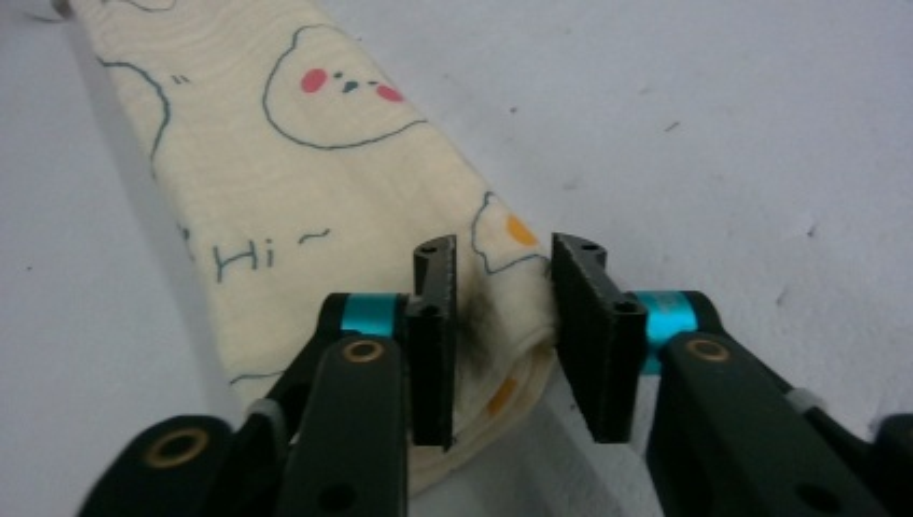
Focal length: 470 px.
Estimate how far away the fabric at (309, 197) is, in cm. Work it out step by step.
True size ≈ 7.6 cm
Endpoints: (207, 291), (409, 106)
Size in the image = √((409 - 207)² + (291 - 106)²) = 274 px
Depth = focal length × true size / size in the image = 470 × 7.6 / 274 = 13.0 cm
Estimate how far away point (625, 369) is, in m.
0.07
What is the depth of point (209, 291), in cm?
11.8
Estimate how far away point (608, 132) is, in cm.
12.9
